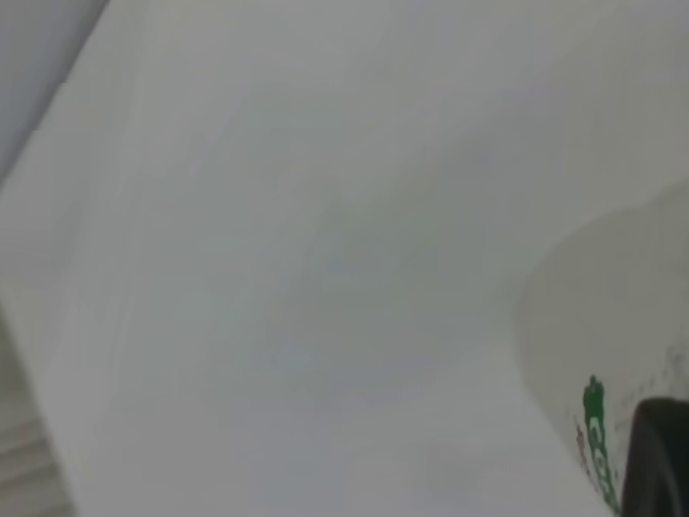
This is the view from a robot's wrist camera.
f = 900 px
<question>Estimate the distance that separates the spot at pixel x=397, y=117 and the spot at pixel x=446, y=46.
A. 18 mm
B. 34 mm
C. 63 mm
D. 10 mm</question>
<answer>B</answer>
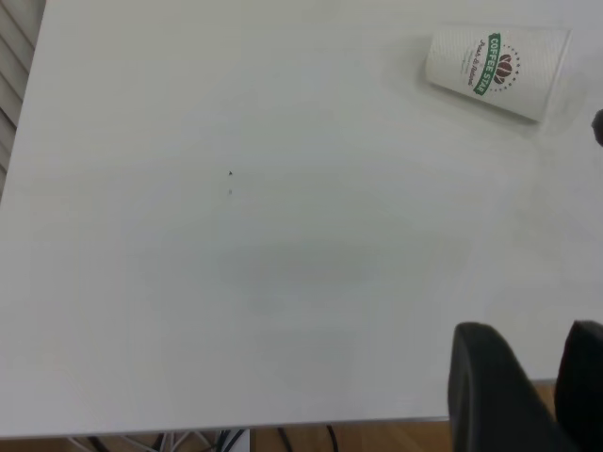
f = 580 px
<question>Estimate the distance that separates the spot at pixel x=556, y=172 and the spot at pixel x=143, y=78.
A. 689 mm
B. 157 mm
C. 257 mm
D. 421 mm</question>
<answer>D</answer>
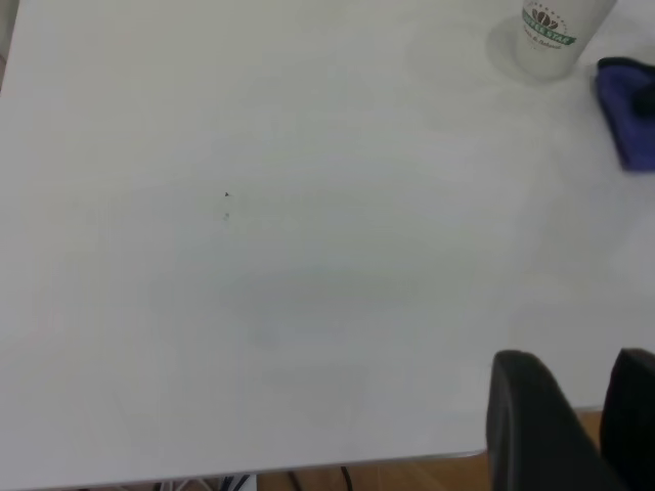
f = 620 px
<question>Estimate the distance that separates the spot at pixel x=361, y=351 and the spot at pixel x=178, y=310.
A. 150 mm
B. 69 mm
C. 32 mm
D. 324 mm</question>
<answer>A</answer>
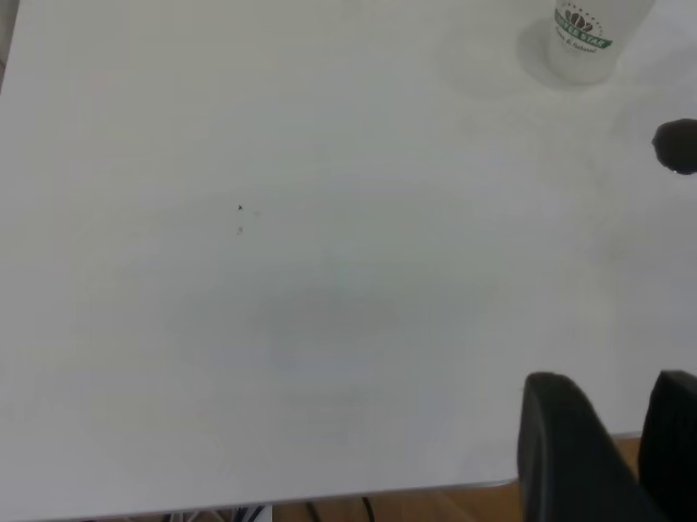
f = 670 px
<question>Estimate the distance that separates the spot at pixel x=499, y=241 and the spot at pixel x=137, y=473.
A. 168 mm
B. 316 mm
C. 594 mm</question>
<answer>B</answer>
